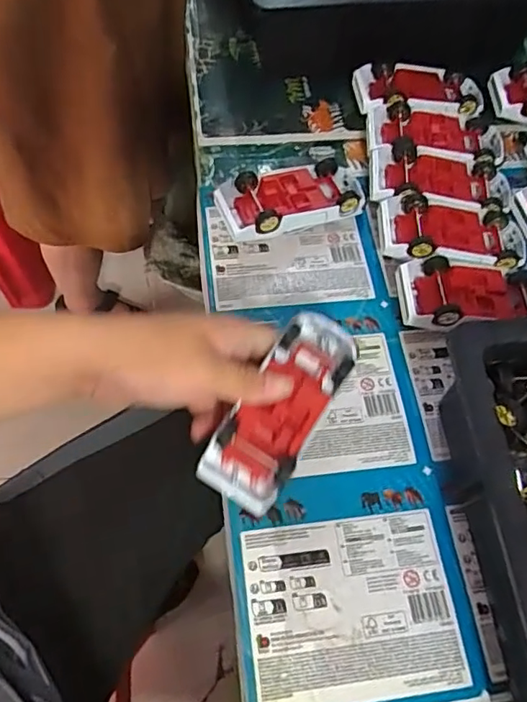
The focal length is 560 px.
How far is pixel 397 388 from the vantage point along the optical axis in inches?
17.09

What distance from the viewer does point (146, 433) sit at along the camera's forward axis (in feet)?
1.770

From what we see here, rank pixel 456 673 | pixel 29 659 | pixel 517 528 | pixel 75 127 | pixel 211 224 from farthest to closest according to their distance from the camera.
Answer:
pixel 75 127, pixel 211 224, pixel 29 659, pixel 456 673, pixel 517 528

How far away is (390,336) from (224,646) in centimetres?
76.6

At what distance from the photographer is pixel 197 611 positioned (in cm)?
98.5

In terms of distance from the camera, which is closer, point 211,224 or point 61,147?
point 211,224

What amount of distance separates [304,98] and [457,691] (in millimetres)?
530

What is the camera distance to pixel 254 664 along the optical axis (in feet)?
1.130

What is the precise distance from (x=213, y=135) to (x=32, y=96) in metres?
0.187

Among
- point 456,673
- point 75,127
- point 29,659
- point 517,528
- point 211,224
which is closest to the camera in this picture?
point 517,528

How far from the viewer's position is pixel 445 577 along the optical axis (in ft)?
1.225

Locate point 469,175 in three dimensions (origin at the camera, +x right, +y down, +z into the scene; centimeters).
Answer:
(19.0, -16.2, 51.3)

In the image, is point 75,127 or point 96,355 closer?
point 96,355

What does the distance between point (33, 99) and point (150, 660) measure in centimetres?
88.4

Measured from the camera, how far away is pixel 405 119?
534 millimetres

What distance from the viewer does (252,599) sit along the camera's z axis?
0.361 metres

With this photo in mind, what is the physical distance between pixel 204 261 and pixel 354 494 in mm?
226

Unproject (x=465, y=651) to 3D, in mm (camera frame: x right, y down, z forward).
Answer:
(129, 192, 354)

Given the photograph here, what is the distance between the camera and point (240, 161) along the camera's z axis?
1.741 ft

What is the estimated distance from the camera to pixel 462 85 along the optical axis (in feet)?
1.869

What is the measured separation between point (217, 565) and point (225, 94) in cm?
78.3

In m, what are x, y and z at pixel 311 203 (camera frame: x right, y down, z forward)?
(0.040, -0.123, 0.465)

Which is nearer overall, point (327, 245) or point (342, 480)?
point (342, 480)
